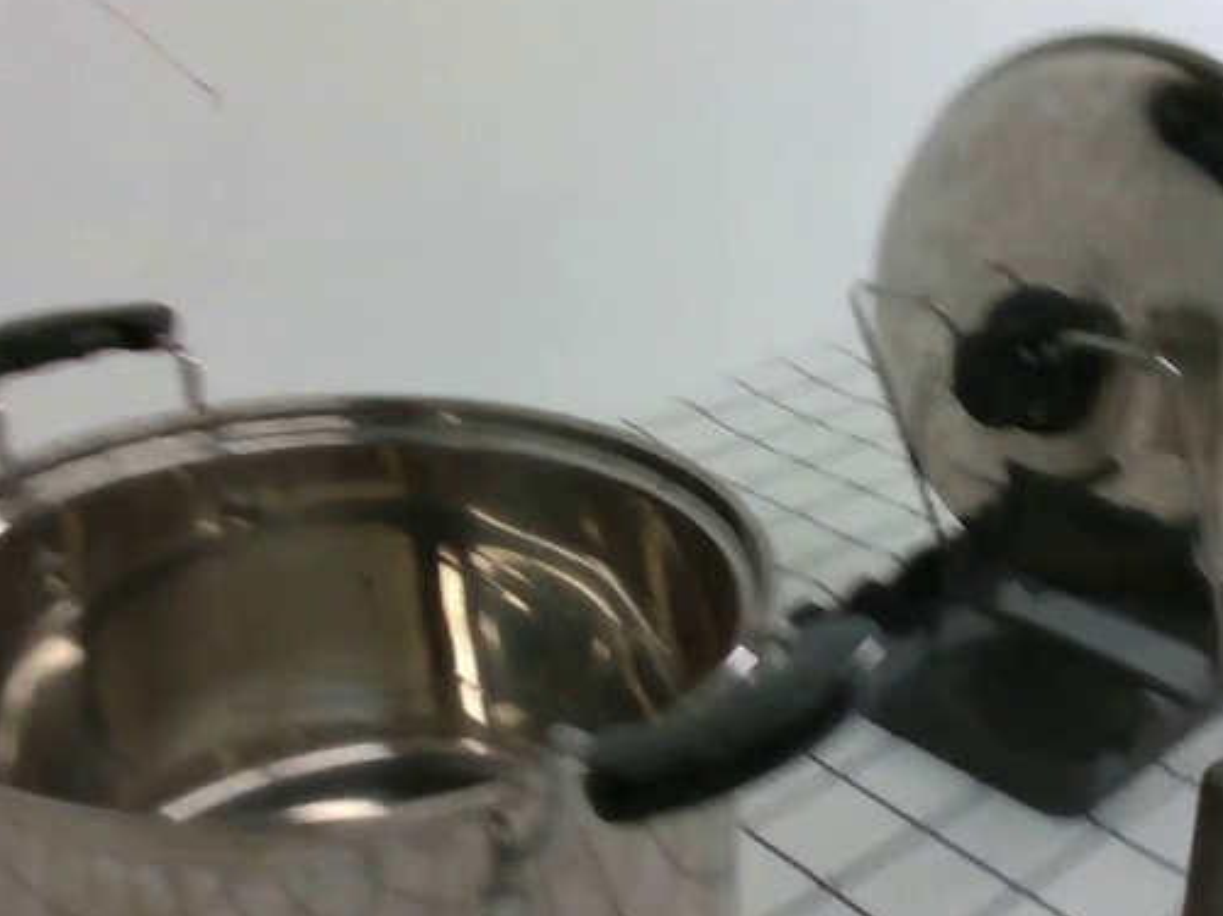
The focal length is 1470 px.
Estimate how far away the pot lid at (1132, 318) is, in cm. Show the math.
Actual size ≈ 16.0 cm
Edges: (1086, 493), (1202, 57)
Size in pixels = √((1202 - 1086)² + (493 - 57)²) = 451 px
Depth = focal length × actual size / size in pixels = 1470 × 16.0 / 451 = 52.2 cm
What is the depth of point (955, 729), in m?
0.551
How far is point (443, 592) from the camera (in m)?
0.483
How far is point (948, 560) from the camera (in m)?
0.635
